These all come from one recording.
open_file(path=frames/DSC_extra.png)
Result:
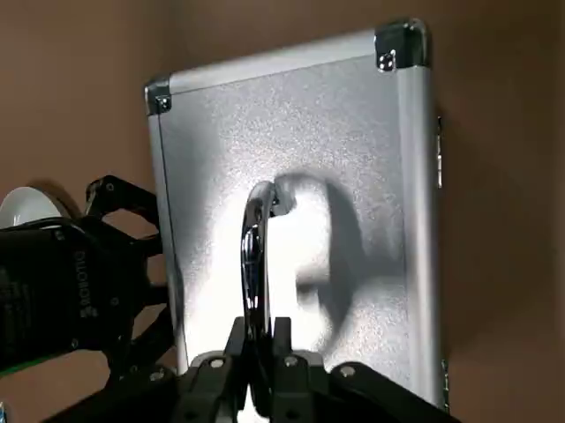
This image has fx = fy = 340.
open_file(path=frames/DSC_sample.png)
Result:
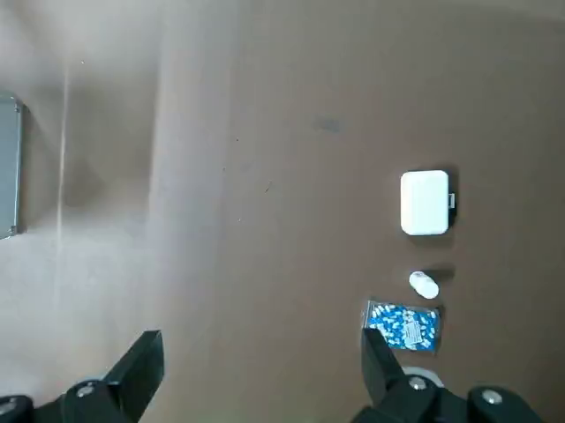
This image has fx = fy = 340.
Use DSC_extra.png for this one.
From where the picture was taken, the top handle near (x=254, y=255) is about 5 in away.
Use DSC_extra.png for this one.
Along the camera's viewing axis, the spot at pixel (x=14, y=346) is 6 in out.
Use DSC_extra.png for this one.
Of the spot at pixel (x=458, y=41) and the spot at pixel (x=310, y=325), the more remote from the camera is the spot at pixel (x=458, y=41).
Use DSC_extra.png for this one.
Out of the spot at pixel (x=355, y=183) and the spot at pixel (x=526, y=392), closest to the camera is the spot at pixel (x=355, y=183).
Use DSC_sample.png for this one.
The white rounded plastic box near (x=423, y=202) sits 23 in from the camera.
